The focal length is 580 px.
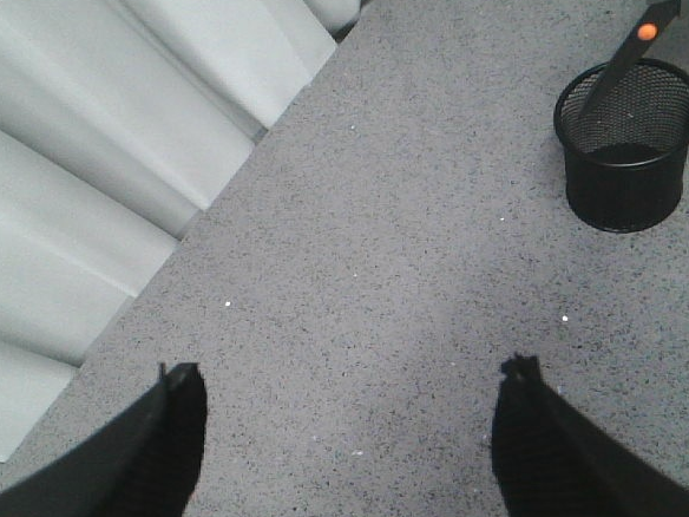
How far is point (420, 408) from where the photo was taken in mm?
441

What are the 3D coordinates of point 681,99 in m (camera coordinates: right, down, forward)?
(0.221, -0.104, 0.379)

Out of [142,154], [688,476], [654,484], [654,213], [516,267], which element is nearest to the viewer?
[654,484]

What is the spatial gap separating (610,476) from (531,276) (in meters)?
0.39

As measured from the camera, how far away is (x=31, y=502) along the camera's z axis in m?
0.07

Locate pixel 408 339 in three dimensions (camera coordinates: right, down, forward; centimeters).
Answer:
(5.2, 6.5, 46.9)

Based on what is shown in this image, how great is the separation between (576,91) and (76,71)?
1.216 ft

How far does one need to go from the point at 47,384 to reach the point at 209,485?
0.21m

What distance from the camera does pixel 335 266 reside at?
52.4 cm

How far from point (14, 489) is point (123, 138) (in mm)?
485

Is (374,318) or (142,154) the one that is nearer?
(374,318)

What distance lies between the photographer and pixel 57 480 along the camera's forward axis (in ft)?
0.24

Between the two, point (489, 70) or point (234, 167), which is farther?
point (234, 167)

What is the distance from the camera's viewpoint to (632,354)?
403 millimetres

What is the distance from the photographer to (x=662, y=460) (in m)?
0.37

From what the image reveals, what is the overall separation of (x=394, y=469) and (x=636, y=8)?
0.45 m

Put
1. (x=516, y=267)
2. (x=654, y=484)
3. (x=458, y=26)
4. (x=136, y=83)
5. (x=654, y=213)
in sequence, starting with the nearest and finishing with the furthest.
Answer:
1. (x=654, y=484)
2. (x=654, y=213)
3. (x=516, y=267)
4. (x=136, y=83)
5. (x=458, y=26)

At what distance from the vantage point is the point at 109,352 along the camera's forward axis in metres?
0.58

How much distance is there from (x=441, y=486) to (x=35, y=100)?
425 mm

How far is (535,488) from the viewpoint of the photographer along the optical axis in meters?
0.10

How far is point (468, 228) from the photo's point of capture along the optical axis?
1.612 ft

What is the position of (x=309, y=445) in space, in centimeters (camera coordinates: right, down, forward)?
(-2.7, 14.6, 46.1)

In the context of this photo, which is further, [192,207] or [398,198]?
[192,207]
